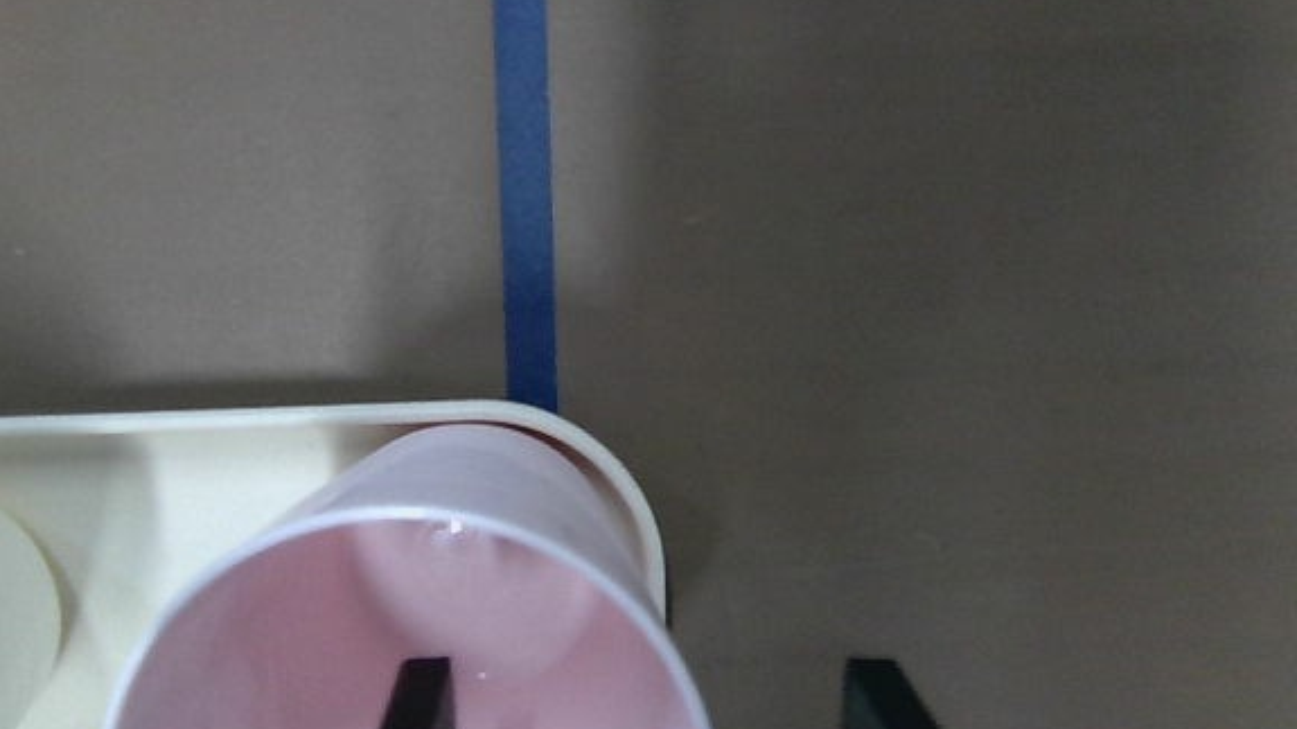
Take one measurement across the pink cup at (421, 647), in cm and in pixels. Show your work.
True size ≈ 6.6 cm
Edges: (143, 647), (673, 647)
Size in pixels = 673 − 143 = 530 px
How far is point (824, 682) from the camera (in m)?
0.219
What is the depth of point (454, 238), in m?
0.202
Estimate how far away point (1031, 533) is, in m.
0.214
